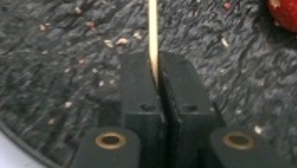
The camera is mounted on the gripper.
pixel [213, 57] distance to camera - 0.156 m
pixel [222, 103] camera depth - 0.148 m
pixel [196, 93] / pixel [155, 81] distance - 0.019 m
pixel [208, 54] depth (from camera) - 0.157 m
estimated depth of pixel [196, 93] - 0.085 m
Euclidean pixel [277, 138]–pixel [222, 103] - 0.024 m
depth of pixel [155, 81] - 0.102 m
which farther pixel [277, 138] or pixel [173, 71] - pixel [277, 138]
